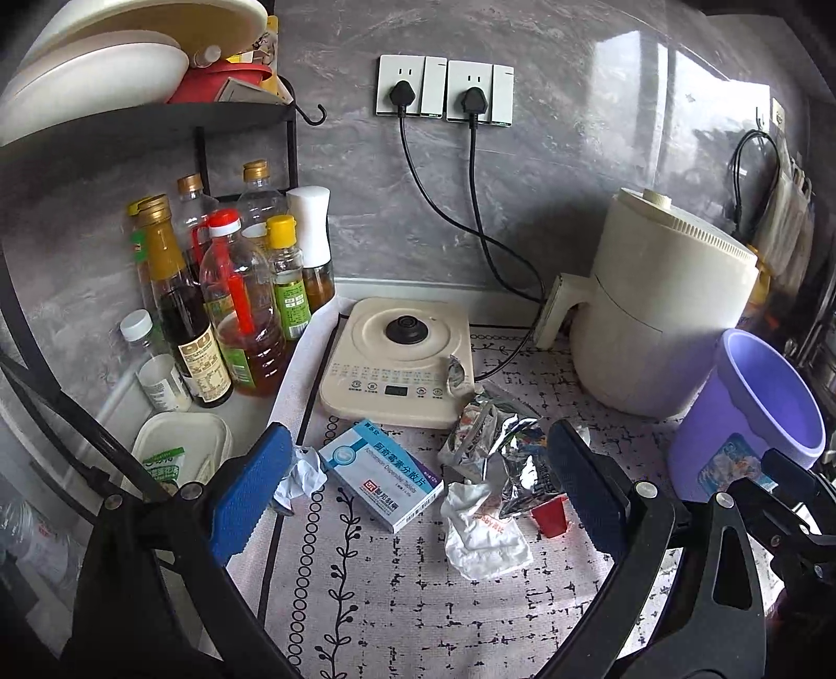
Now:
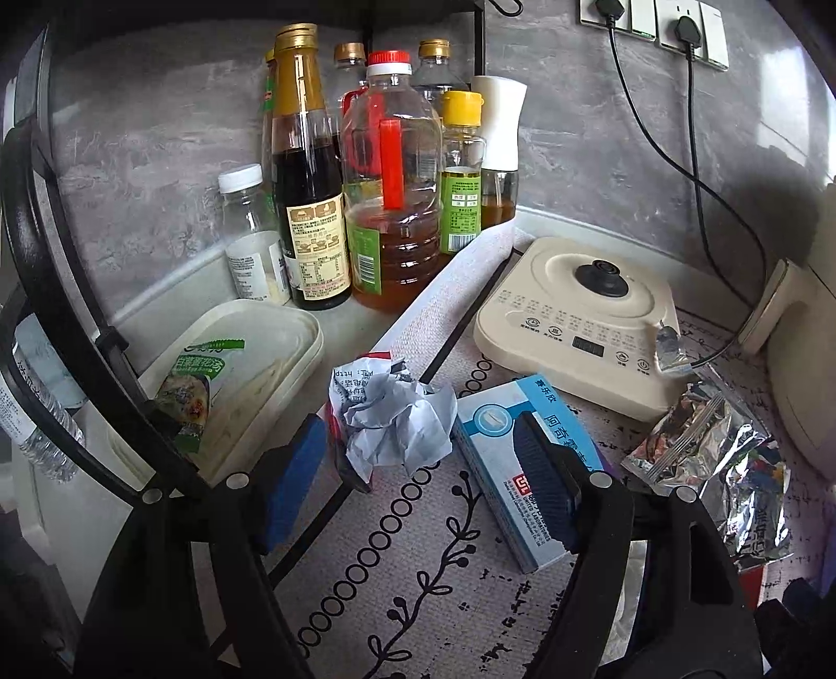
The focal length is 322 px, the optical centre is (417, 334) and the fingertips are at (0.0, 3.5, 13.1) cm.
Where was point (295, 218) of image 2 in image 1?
[185, 352]
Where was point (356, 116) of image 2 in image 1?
[209, 272]
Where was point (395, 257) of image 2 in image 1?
[258, 362]
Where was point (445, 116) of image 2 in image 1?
[269, 244]
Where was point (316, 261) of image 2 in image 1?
[206, 376]
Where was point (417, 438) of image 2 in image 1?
[305, 478]
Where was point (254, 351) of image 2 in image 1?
[191, 452]
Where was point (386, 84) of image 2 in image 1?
[225, 243]
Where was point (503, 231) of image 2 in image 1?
[328, 308]
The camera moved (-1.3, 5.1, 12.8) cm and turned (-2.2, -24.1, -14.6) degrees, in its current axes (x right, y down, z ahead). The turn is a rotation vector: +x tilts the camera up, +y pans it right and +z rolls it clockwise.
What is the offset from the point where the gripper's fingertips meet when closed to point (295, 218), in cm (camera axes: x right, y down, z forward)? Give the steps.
Match in image 1: (185, 352)
Lens distortion: noticeable, but triangulation still works here
Corrected for the turn = (185, 352) rotated by (2.2, 24.1, 14.6) degrees = (353, 304)
Parallax in y = 304 − 218 = 86 px
Pixels from centre = 304 − 334 = -30 px
Depth = (focal length × move down − pixels from centre × move ahead) / parallax = (322 × 5.1 − (-30) × 12.8) / 86 = (1642.2 − (-384)) / 86 = 2026.2 / 86 = 23.6 cm
Right of the camera ≈ -9.8 cm
Down from the camera ≈ -9.4 cm
Offset = (right, down, depth) − fingertips = (-9.8, -9.4, 23.6) − (0.0, 3.5, 13.1) = (-9.8, -12.9, 10.5) cm
Is that point where the fingertips would close? no
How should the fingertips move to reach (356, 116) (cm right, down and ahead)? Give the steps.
Match in image 1: (209, 272)
Lens distortion: too large to triangulate
Depth by eye ≈ 19.2 cm
Right of the camera ≈ -4.4 cm
Down from the camera ≈ -15.8 cm
Offset = (right, down, depth) − fingertips = (-4.4, -15.8, 19.2) − (0.0, 3.5, 13.1) = (-4.4, -19.3, 6.1) cm
Is that point where the fingertips would close? no
